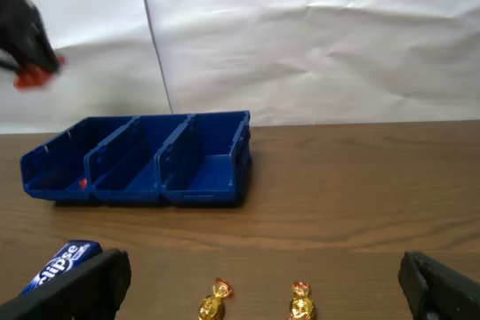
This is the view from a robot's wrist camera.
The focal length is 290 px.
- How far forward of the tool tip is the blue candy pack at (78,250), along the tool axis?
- 15.2 cm along the approach axis.
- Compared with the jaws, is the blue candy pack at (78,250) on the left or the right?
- I'm going with left.
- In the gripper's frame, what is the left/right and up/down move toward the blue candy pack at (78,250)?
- Move 20.6 cm to the left and 15.6 cm down.
